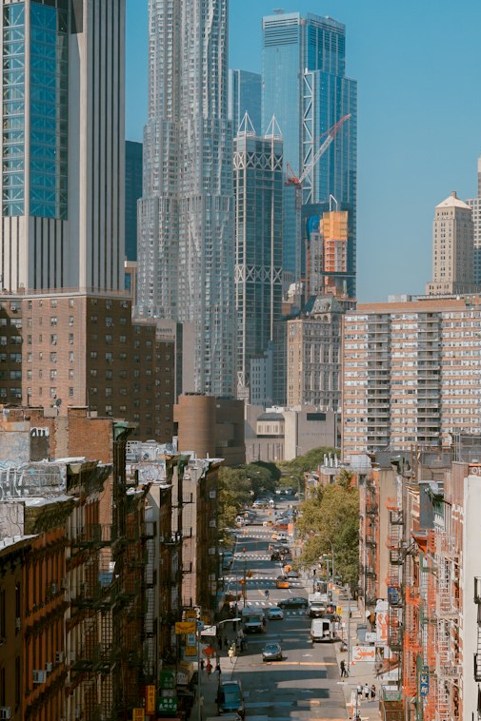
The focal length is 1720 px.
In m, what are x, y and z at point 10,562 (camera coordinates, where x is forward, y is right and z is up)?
(48.59, -6.44, -5.69)

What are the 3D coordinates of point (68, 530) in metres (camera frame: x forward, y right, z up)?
(62.31, -6.21, -6.14)

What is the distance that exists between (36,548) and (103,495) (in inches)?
797

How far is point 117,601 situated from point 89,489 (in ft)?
24.0

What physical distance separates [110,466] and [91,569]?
6.11 m

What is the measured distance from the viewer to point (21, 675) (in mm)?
51256

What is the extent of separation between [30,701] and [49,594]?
486 cm

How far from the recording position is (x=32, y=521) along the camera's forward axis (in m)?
52.6

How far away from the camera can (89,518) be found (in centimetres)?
7147

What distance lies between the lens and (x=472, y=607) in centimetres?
6413

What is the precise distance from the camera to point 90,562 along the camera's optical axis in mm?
69298

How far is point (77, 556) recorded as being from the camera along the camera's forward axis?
65.3 meters

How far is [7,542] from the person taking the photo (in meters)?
48.4

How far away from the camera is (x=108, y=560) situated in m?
73.6

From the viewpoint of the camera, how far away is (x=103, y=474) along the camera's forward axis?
72.7 m

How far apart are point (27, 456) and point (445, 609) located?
19.5 meters

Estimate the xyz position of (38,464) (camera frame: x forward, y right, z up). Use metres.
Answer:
(62.32, -7.25, -3.76)
